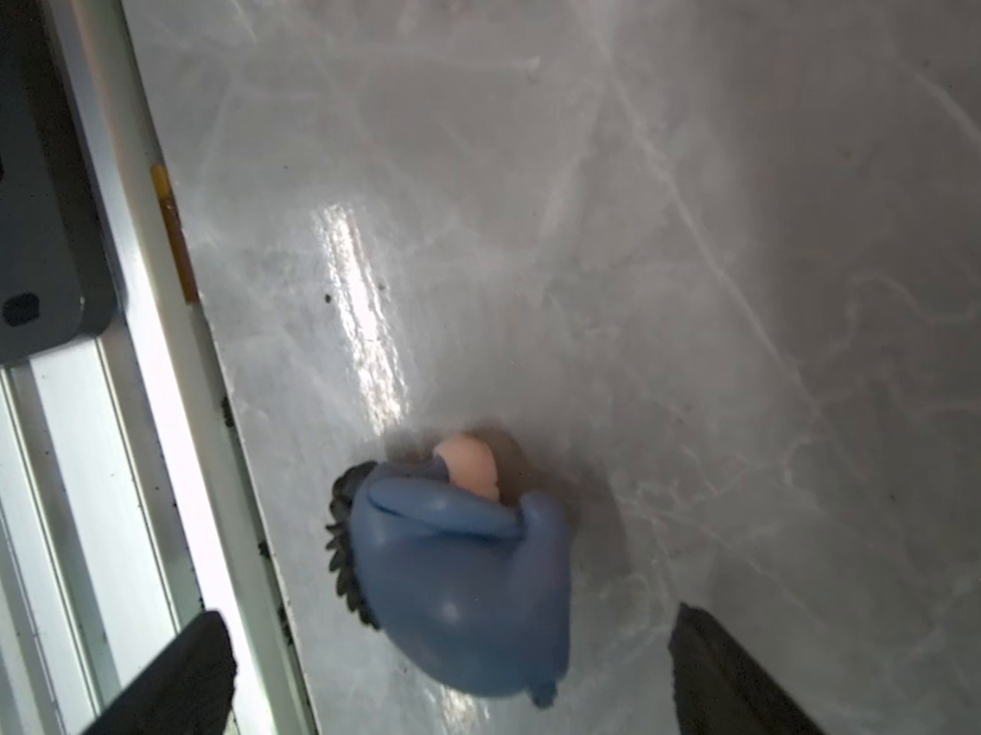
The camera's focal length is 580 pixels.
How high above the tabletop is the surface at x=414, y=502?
0.021m
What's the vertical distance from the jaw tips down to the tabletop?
0.032m
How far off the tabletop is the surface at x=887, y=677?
0.000m
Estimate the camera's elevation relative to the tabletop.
0.122m
